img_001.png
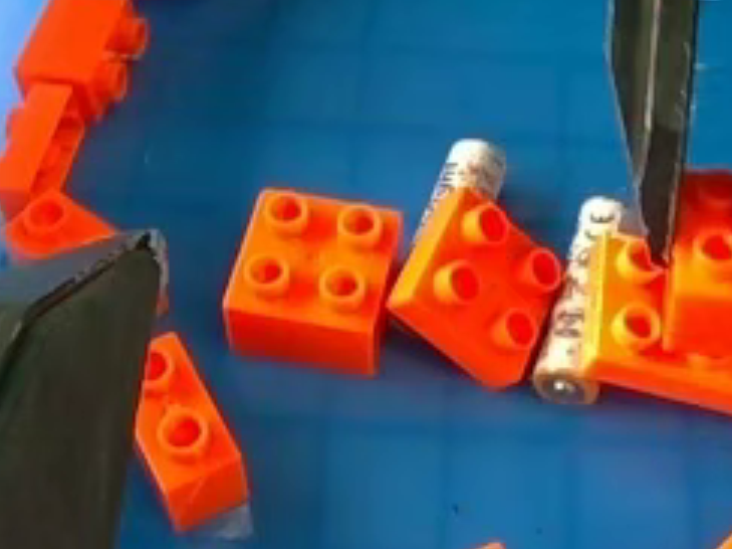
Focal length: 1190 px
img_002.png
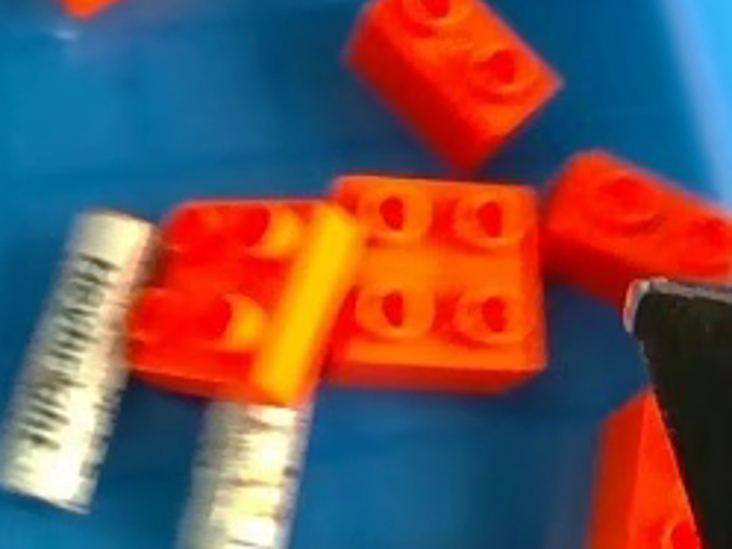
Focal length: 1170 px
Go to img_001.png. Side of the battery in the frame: right.
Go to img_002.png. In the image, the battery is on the left.
